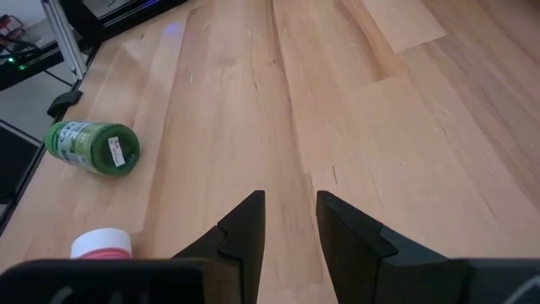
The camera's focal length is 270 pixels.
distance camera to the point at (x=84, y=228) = 9.7 inches
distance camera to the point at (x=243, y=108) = 10.2 inches
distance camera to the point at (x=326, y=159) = 7.7 inches
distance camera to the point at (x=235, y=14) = 14.8 inches
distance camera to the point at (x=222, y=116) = 10.4 inches
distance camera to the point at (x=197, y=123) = 10.7 inches
